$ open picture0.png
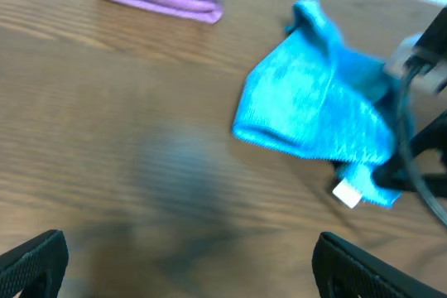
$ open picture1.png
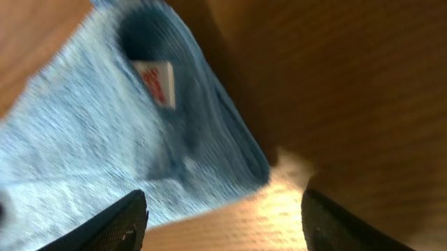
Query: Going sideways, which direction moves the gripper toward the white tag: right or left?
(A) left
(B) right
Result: A
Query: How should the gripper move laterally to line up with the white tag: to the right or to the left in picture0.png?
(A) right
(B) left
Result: A
